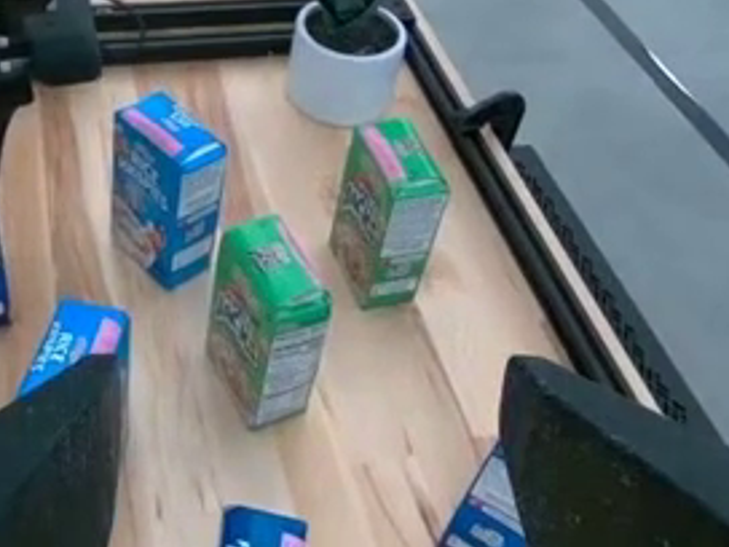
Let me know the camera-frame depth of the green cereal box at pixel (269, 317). 0.496m
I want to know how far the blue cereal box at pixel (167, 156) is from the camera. 0.572m
